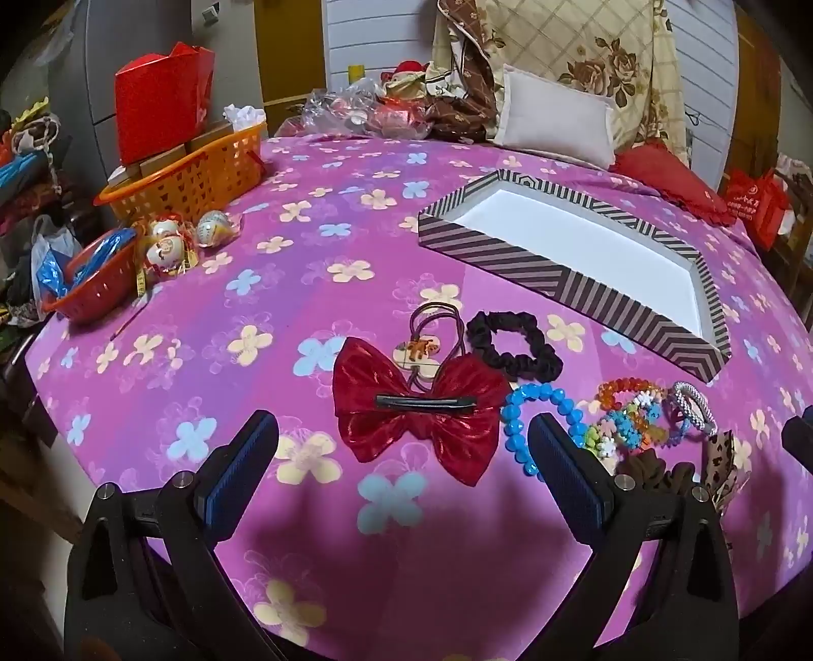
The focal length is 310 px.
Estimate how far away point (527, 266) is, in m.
0.250
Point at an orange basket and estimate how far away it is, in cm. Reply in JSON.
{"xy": [187, 172], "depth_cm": 32.4}
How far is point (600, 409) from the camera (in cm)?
17.9
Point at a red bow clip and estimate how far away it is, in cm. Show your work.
Position in the image: (422, 407)
Edge pixels: (333, 390), (498, 426)
Size in pixels = sqrt((498 - 333)^2 + (426 - 390)^2) = 169 px
Actual size ≈ 9.5 cm
Distance from the camera = focal length * actual size / size in pixels = 310 * 9.5 / 169 = 17.4 cm
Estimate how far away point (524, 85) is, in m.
0.759
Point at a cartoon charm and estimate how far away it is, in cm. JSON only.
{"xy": [417, 354], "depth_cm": 21.1}
